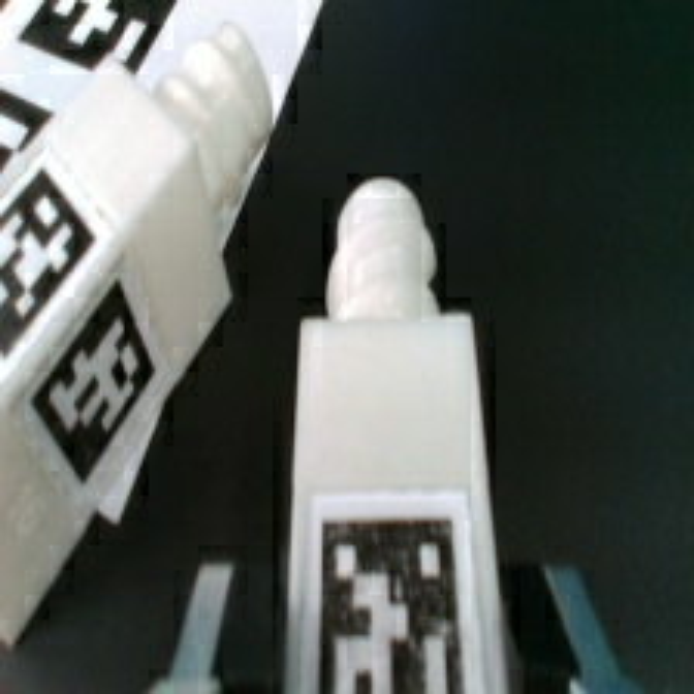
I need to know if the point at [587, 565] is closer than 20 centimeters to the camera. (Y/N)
Y
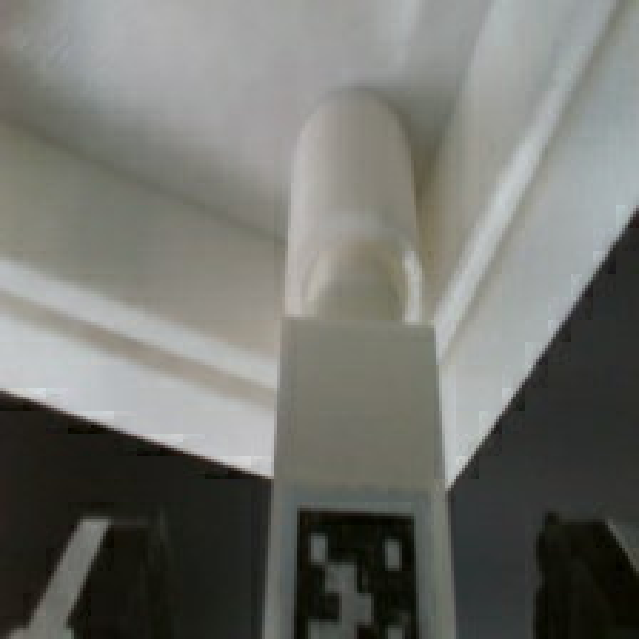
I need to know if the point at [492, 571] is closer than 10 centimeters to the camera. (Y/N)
N
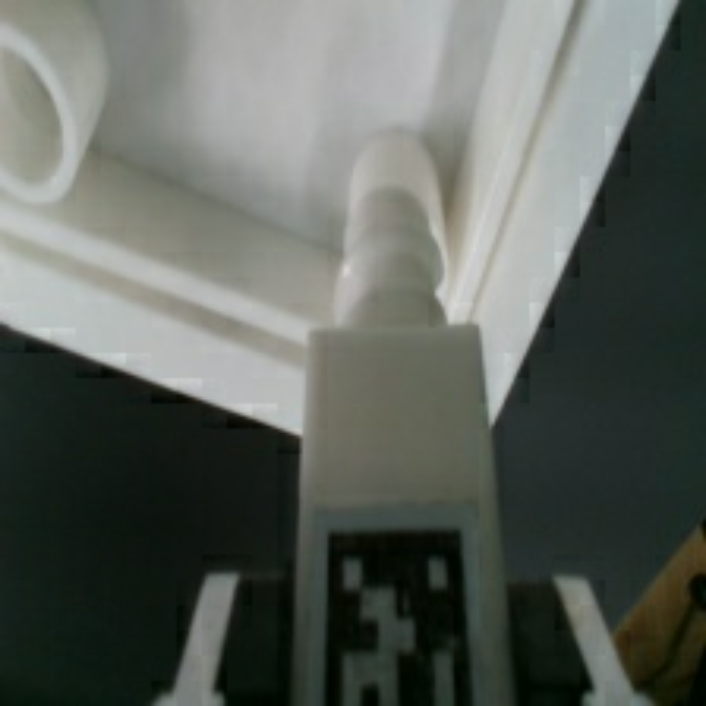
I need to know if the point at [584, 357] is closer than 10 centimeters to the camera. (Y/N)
N
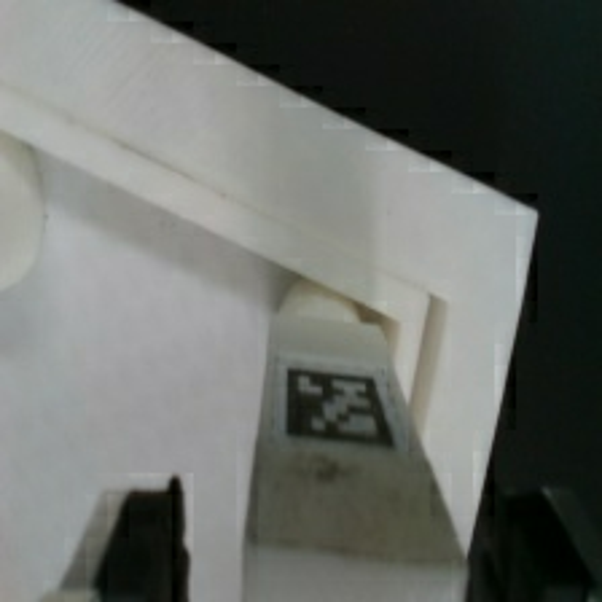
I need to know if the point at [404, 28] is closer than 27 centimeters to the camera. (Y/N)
Y
